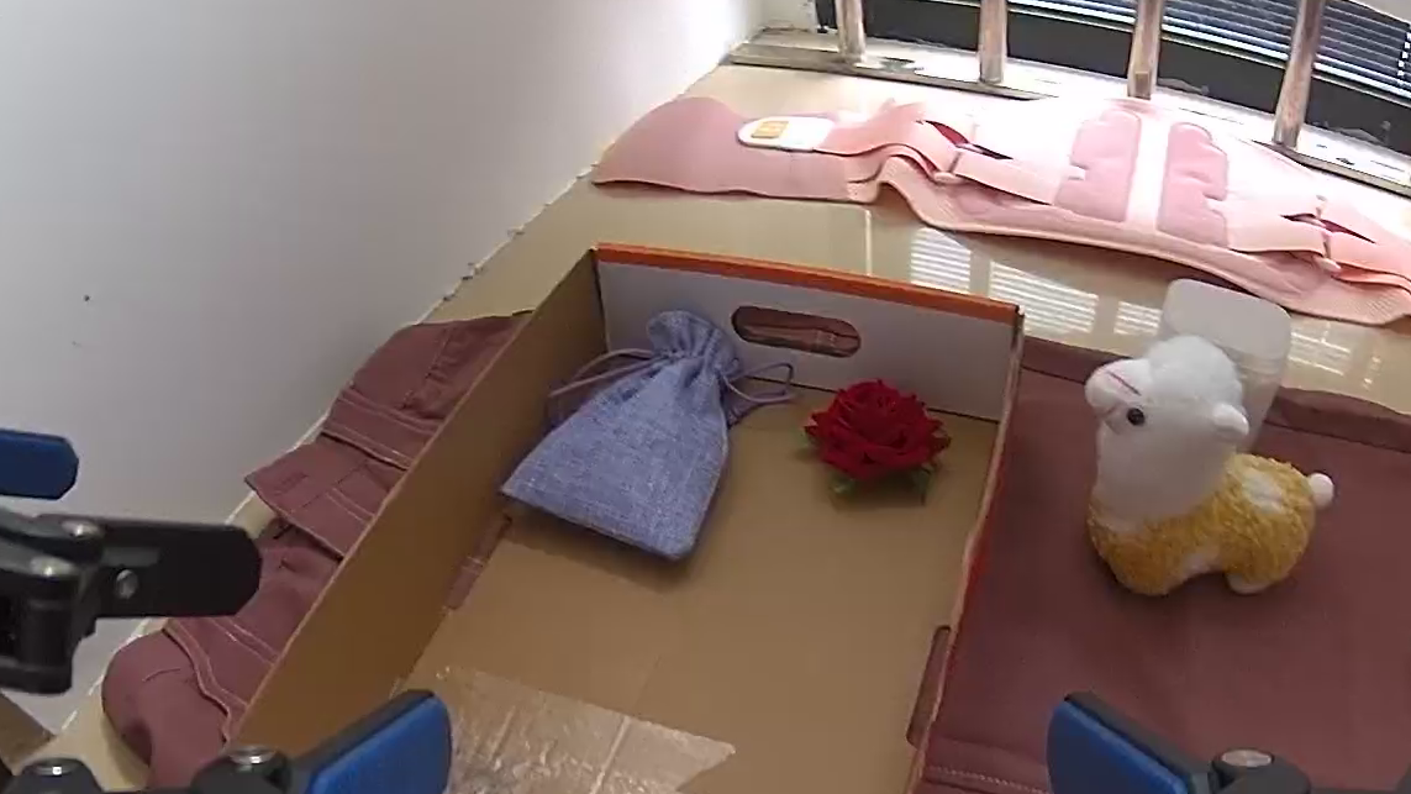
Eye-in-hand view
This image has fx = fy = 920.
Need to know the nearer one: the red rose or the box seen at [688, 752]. the box
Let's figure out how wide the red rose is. 5.5 cm
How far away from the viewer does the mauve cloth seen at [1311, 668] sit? 34.2 cm
